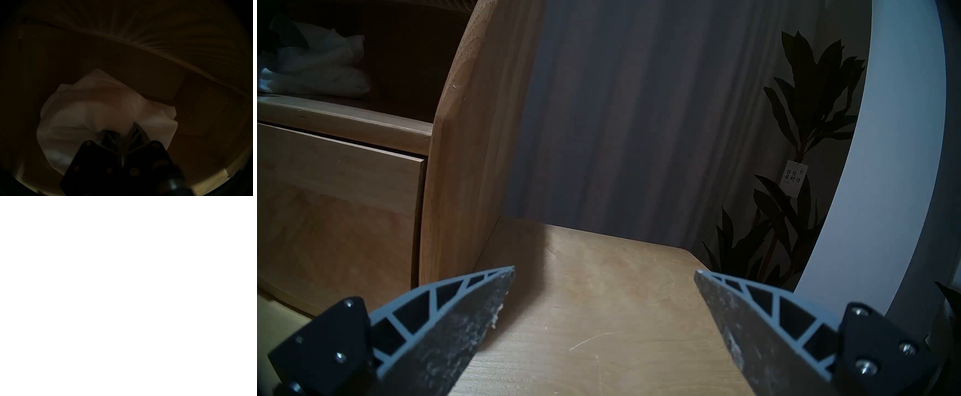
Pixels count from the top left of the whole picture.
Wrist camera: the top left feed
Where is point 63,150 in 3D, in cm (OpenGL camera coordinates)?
(-7.0, -6.1, -9.8)

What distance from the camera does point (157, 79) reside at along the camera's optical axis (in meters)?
0.35

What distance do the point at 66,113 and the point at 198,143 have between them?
27.7cm

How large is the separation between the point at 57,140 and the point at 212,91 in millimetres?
360

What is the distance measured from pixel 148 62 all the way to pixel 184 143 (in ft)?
0.83

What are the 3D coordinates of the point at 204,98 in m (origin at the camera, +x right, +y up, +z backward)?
(0.240, -0.001, -0.259)

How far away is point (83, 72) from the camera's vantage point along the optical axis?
29.9 centimetres

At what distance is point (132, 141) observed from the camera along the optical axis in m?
0.09

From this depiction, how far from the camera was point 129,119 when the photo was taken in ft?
0.38

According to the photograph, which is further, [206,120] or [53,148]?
[206,120]

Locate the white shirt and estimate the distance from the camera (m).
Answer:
[95,109], 0.104 m

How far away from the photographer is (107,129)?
104 millimetres

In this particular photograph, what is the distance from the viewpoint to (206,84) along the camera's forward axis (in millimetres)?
259

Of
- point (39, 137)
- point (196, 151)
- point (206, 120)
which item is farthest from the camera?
point (206, 120)

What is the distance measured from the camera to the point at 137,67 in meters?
0.32

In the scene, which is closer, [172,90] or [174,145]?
[174,145]

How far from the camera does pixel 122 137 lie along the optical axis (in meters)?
0.11

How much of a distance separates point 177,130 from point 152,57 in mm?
230
